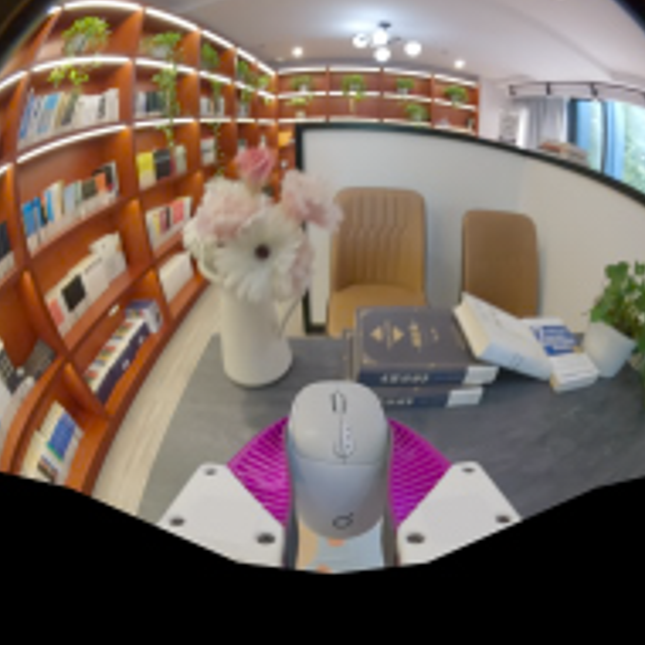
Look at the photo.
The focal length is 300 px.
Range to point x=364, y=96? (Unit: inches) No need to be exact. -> around 134 inches
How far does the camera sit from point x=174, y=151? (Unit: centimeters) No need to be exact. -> around 166 centimeters
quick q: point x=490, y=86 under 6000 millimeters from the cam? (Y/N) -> Y
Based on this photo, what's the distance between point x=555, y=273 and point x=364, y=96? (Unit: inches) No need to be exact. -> around 156 inches
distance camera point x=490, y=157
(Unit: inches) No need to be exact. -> around 43 inches
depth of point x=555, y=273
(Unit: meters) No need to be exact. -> around 0.98 meters
